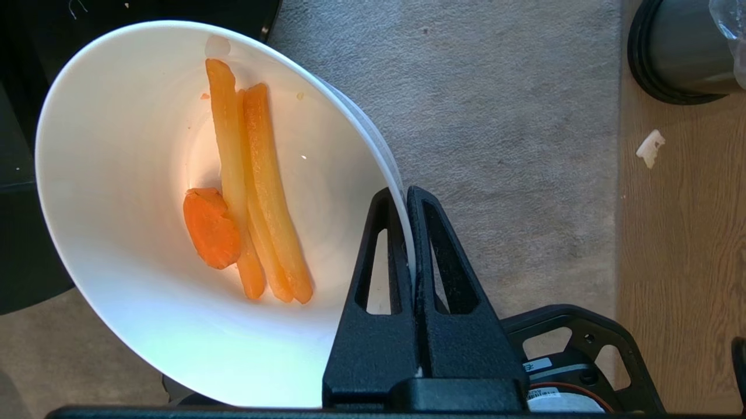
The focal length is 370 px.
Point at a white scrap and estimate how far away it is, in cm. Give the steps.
Position in the image: (650, 148)
Endpoints: (644, 160), (658, 131)
Span in pixels = √((658 - 644)² + (160 - 131)²) = 32 px
Actual span ≈ 5.8 cm
Depth = focal length · actual span / span in pixels = 370 · 5.8 / 32 = 67.1 cm
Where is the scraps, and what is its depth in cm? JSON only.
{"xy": [250, 192], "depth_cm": 13.2}
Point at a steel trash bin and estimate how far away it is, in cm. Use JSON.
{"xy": [681, 52], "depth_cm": 57.4}
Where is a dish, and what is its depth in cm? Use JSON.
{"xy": [145, 174], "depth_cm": 13.6}
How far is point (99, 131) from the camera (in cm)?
11.7
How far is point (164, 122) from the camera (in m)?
0.132
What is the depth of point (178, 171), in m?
0.146
